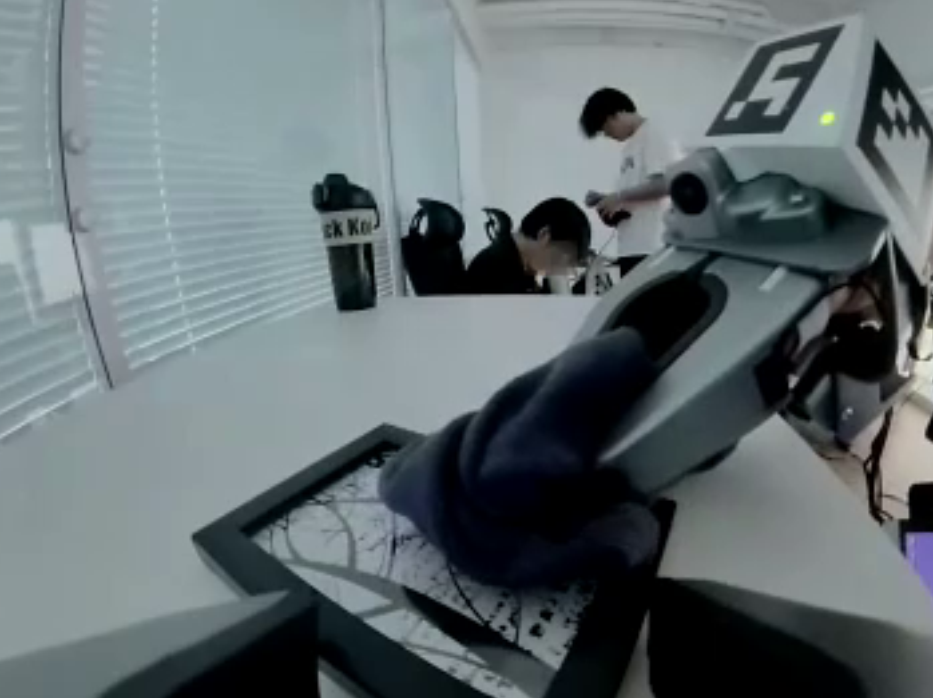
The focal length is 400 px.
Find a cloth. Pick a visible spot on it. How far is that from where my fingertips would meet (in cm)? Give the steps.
Where the fingertips would meet: at (504, 580), depth ≈ 11.0 cm
Cloth: at (509, 490), depth ≈ 11.6 cm
Forward = object depth - fingertip depth = 11.6 - 11.0 = 0.6 cm
Right of the fingertips ≈ 0.2 cm
Down from the fingertips ≈ -2.5 cm
Straight-line distance = sqrt(forward^2 + right^2 + down^2) = sqrt(0.6^2 + 0.2^2 + (-2.5)^2) = 2.6 cm
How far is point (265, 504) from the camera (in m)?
0.157
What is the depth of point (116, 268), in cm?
41.6
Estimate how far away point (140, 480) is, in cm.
19.9
